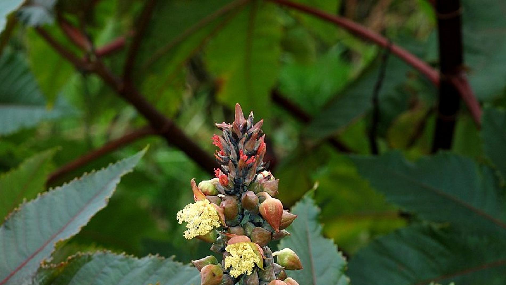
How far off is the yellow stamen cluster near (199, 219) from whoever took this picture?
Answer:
approximately 34.2 centimeters
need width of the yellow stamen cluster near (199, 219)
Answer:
approximately 1.6 centimeters
